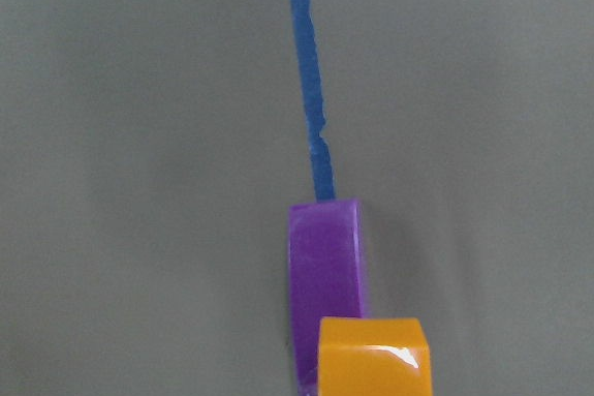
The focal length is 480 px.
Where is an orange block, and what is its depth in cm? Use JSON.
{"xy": [375, 370], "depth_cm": 12.9}
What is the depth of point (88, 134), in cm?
24.6
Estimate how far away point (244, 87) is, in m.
0.234
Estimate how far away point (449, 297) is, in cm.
22.6
